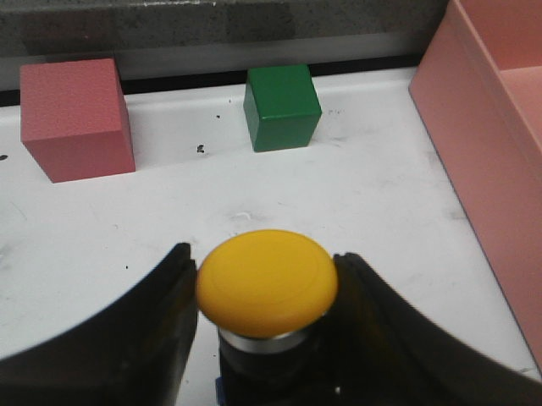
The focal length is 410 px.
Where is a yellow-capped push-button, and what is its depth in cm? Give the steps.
Pixel: (268, 282)
Edge pixels: (198, 301), (333, 265)
Size in pixels = √((333 - 198)² + (301 - 265)²) = 140 px
True size ≈ 3.6 cm
Distance from the camera = focal length · true size / size in pixels = 410 · 3.6 / 140 = 10.5 cm
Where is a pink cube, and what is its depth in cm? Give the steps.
Pixel: (74, 113)
Edge pixels: (66, 61), (81, 178)
Size in pixels = √((81 - 66)² + (178 - 61)²) = 118 px
True size ≈ 8.3 cm
Distance from the camera = focal length · true size / size in pixels = 410 · 8.3 / 118 = 28.8 cm
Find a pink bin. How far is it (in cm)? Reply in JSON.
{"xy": [477, 84], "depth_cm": 30.3}
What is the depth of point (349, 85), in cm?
39.2
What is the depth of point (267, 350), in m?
0.103
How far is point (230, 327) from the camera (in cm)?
10.0
